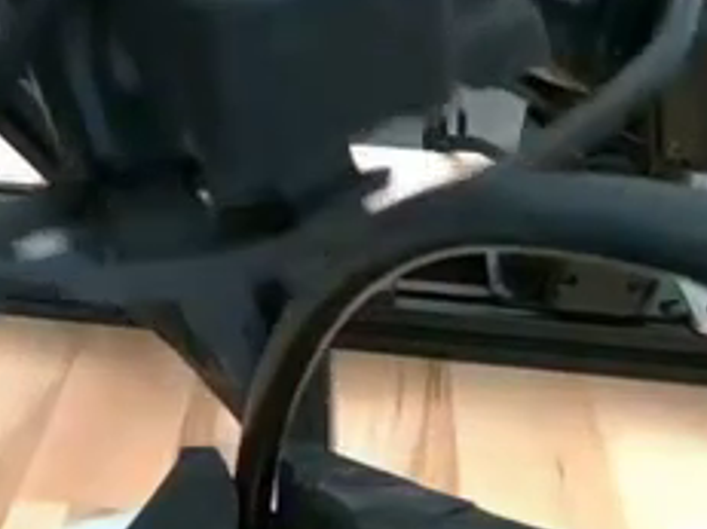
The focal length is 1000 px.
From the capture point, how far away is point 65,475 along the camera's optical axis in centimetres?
29.2

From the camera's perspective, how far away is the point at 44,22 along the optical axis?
190 mm

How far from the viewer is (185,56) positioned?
0.171m

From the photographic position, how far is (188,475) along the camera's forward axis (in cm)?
9.3

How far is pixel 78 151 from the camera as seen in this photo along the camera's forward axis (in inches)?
7.97

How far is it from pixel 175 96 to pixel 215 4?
0.024 metres

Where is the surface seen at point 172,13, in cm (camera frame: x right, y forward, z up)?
(-3.1, 16.9, 4.3)

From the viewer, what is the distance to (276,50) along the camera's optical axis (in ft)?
0.539

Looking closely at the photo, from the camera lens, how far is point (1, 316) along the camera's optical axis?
14.23 inches

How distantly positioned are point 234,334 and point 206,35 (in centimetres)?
8.7

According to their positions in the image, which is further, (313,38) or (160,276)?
(160,276)

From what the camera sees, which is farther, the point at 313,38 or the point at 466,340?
the point at 466,340

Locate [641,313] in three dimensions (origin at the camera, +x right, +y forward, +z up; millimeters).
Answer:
(97, 375, -18)

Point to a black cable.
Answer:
[564,215]

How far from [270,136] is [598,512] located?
7.44 inches

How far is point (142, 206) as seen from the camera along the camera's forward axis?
0.672 feet

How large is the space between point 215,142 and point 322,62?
2.2 cm

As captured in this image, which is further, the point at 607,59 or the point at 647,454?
the point at 647,454
